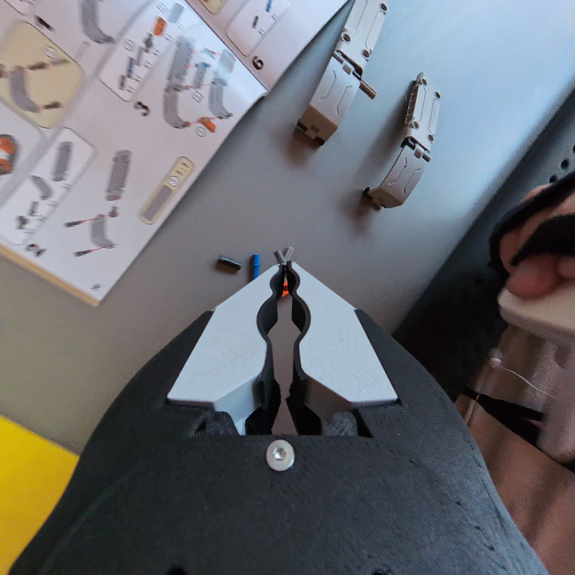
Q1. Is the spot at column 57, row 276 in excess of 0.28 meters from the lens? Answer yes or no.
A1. No

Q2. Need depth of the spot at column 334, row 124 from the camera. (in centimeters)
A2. Approximately 16.2 centimeters

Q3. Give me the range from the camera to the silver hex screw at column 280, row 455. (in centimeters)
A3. Approximately 5.2 centimeters

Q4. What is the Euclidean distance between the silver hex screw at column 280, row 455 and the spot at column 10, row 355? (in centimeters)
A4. Approximately 18.6 centimeters

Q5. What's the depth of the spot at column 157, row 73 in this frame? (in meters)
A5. Approximately 0.134 meters

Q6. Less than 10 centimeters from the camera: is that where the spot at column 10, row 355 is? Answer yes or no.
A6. No

